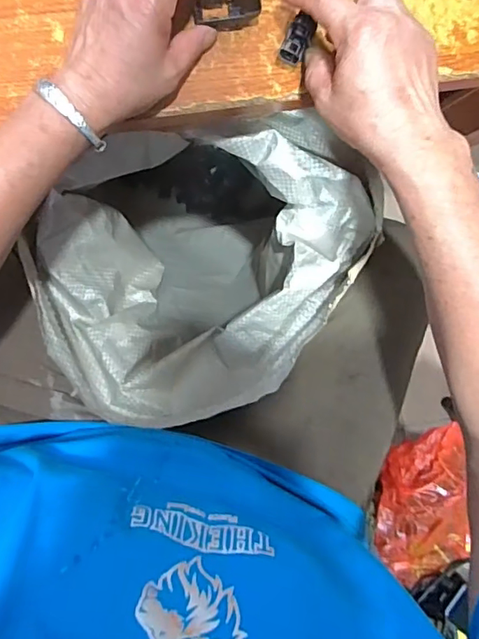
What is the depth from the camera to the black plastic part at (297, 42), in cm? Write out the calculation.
Opposite edges: (308, 14), (286, 65)
Physical size parallel to the image plane ≈ 4.2 cm
Size in the image = √((308 − 286)² + (65 − 14)²) = 56 px
Focal length ≈ 500 px
Distance from the camera = focal length × physical size / size in the image = 500 × 4.2 / 56 = 37.5 cm
